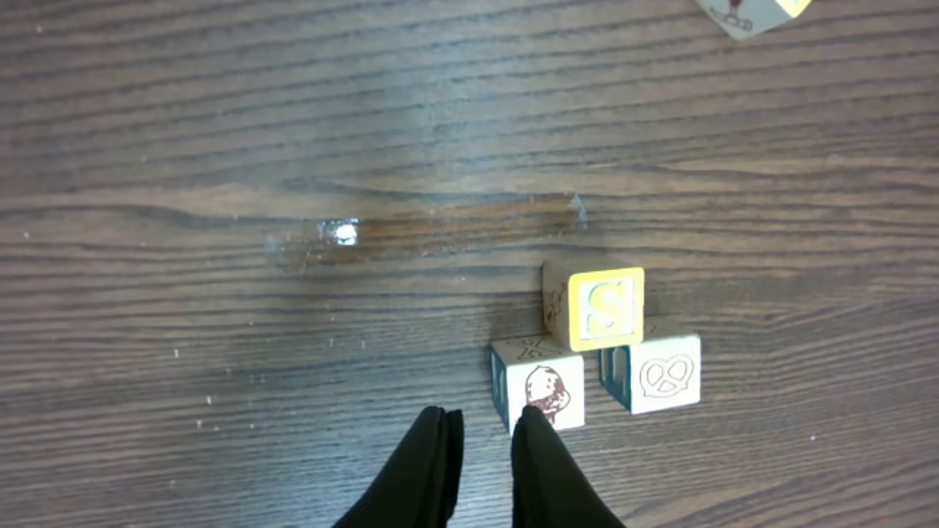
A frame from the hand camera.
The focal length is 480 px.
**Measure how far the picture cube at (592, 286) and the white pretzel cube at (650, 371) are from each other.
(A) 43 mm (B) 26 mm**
(A)

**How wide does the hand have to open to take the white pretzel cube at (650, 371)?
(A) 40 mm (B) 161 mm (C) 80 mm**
(A)

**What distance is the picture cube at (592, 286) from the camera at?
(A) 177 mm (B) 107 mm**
(A)

